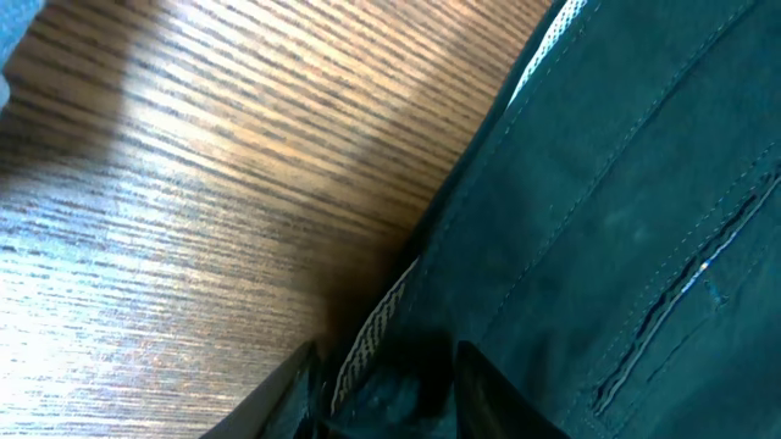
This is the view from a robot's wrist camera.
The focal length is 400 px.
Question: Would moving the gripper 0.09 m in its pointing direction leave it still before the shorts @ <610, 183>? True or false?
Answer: False.

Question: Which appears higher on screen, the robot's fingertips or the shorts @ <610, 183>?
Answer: The shorts @ <610, 183>.

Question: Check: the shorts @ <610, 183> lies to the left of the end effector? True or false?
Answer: False.

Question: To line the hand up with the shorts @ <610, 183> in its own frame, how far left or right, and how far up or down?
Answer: Right by 0.069 m, up by 0.029 m.

